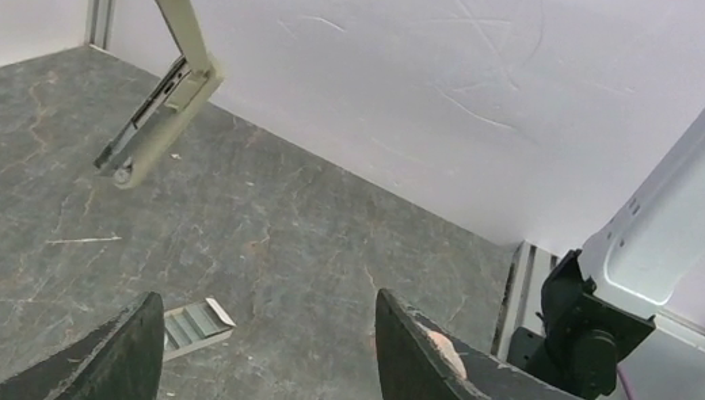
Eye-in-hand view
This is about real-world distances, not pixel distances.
Please compute the straight-line distance between the spot at pixel (522, 345) and the spot at pixel (601, 290). Round it.
Answer:
The distance of the spot at pixel (522, 345) from the spot at pixel (601, 290) is about 16 centimetres.
Depth to the spot at pixel (179, 187), please. Round it.
Answer:
The distance between the lens and the spot at pixel (179, 187) is 65 centimetres.
How far into the scene is the spot at pixel (137, 368), counting from the camera? Round it.
Answer:
Along the camera's viewing axis, the spot at pixel (137, 368) is 11 centimetres out.
Estimate the distance that separates the spot at pixel (505, 113) and the spot at pixel (427, 79). Round it.
Answer:
The vector from the spot at pixel (505, 113) to the spot at pixel (427, 79) has a length of 11 centimetres.
Estimate how far from the lens the spot at pixel (427, 79) is. Round it.
Answer:
The scene depth at the spot at pixel (427, 79) is 79 centimetres.
Okay, the spot at pixel (580, 209) versus the spot at pixel (601, 290): which one's closer to the camera?
Answer:
Out of the spot at pixel (580, 209) and the spot at pixel (601, 290), closest to the camera is the spot at pixel (601, 290).
100 centimetres: is the spot at pixel (522, 345) farther than that from the camera? (Y/N)
Answer:
N
